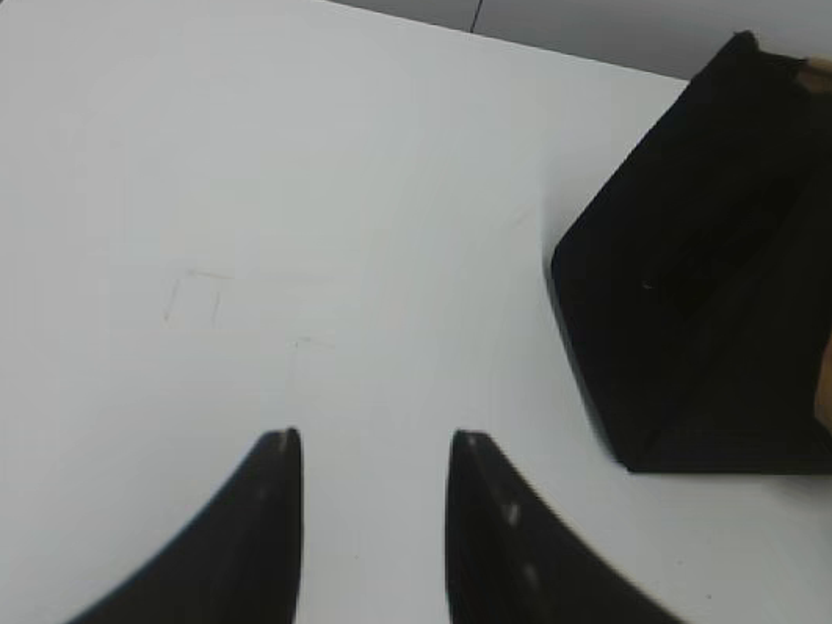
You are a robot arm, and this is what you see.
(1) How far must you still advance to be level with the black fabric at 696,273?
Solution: Approximately 259mm
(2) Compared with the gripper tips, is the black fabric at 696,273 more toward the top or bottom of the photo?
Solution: Top
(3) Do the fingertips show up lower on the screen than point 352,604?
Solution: No
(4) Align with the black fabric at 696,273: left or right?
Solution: Right
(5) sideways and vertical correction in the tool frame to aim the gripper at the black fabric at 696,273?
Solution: 160mm right, 57mm down
